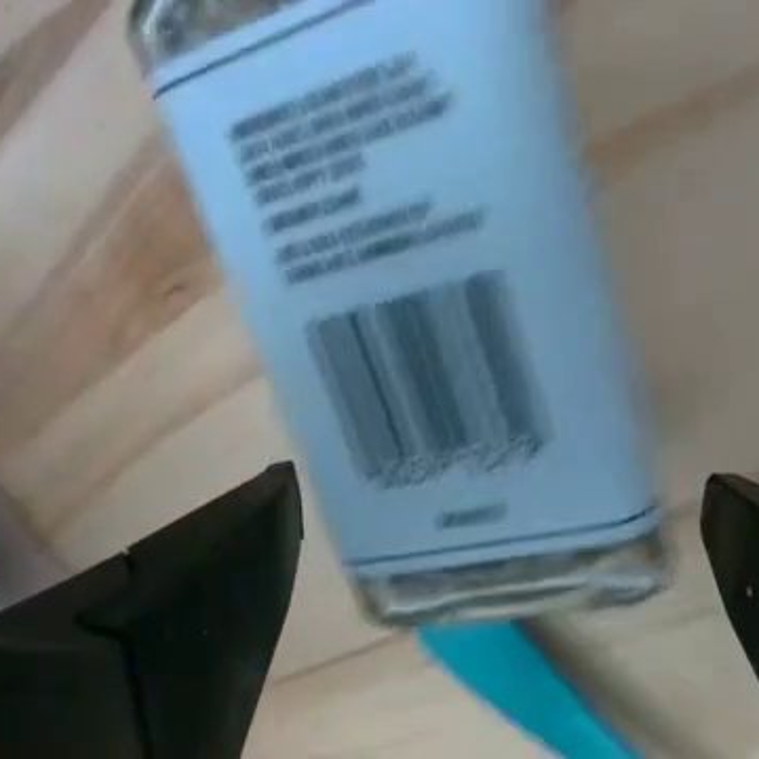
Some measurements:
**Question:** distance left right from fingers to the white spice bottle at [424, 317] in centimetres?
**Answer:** left: 1.3 cm

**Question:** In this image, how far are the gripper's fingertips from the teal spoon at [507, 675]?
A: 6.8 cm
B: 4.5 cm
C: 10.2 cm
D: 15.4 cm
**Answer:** B

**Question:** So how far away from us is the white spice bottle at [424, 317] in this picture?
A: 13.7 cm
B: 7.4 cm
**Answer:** B

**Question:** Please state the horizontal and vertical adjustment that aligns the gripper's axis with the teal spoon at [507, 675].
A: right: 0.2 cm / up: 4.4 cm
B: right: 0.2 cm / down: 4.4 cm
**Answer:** B

